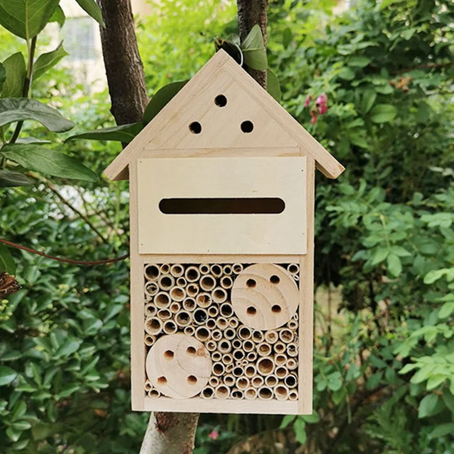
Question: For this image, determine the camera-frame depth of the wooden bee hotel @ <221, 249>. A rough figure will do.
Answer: 57 centimetres.

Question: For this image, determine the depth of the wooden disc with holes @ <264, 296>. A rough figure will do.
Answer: 57 centimetres.

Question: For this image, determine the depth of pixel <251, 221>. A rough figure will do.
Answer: 57 centimetres.

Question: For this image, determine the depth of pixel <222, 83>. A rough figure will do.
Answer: 57 centimetres.

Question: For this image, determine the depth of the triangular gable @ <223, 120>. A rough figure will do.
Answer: 57 centimetres.

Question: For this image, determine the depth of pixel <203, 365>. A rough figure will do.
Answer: 58 centimetres.

